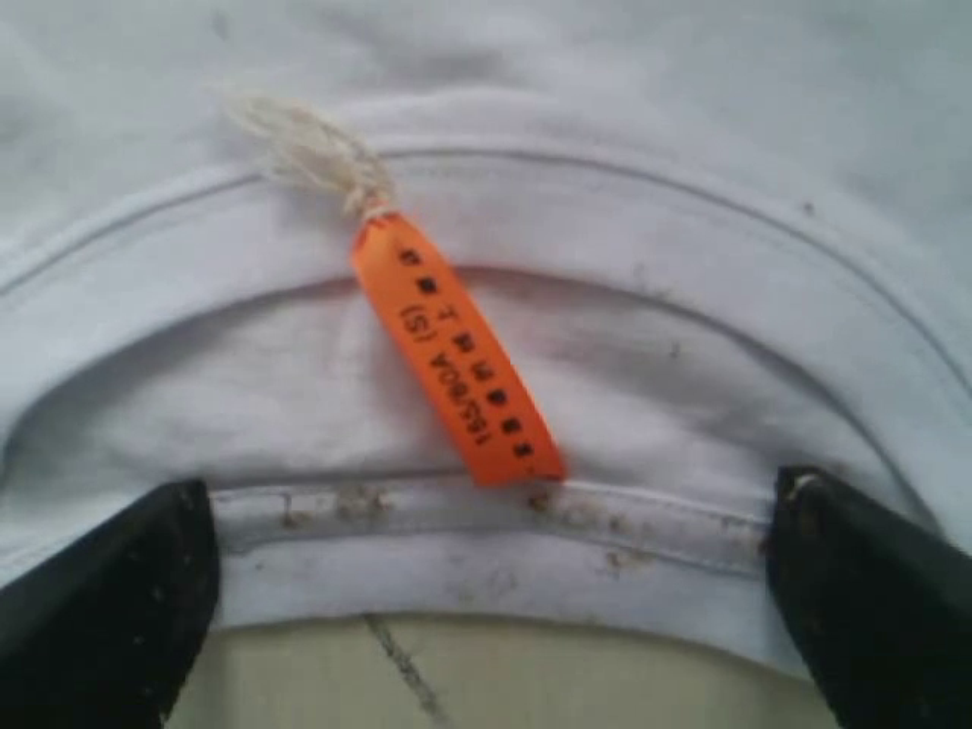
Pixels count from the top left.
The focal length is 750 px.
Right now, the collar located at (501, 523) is 0.3 centimetres from the gripper tips.
